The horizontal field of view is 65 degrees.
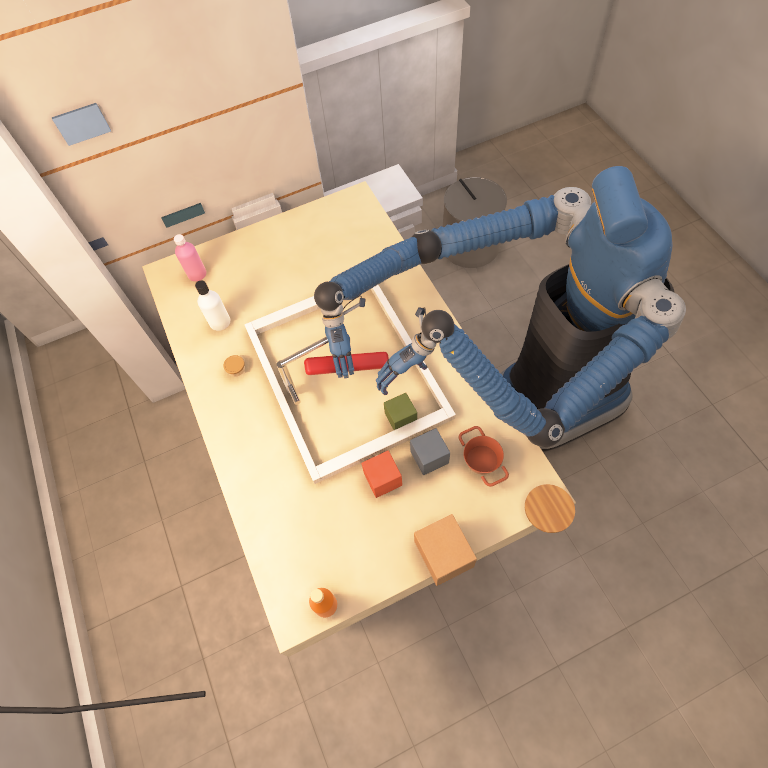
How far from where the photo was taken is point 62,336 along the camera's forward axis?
3.253m

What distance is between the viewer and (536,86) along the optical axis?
362.3cm

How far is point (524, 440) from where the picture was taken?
187.3 cm

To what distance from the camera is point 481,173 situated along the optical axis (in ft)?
12.048

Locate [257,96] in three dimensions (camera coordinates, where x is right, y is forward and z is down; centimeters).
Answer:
(-43.7, 207.5, -99.3)

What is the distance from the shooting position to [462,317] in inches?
125.25

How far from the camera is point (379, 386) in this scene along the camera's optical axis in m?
1.707

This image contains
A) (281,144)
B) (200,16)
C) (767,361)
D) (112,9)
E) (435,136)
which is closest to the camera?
(112,9)

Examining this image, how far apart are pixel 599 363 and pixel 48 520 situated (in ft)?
7.909

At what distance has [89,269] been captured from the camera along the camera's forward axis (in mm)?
2211

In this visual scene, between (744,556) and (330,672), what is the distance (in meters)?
1.791

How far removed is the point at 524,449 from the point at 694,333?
1721 mm

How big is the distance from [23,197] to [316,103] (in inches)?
55.74

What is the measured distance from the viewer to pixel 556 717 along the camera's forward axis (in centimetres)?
229.3

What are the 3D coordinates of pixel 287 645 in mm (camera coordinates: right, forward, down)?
(-262, 1629, 709)

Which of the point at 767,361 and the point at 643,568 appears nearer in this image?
the point at 643,568

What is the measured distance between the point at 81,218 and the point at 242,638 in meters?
1.752

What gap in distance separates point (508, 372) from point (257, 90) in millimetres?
1572

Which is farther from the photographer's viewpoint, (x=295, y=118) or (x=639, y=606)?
(x=639, y=606)

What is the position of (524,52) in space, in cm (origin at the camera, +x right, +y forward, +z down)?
(78.9, 337.7, -186.3)

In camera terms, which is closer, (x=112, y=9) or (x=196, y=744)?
(x=112, y=9)

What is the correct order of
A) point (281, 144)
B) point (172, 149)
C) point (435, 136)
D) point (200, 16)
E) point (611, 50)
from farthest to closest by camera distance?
1. point (611, 50)
2. point (435, 136)
3. point (281, 144)
4. point (172, 149)
5. point (200, 16)

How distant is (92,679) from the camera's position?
7.884ft
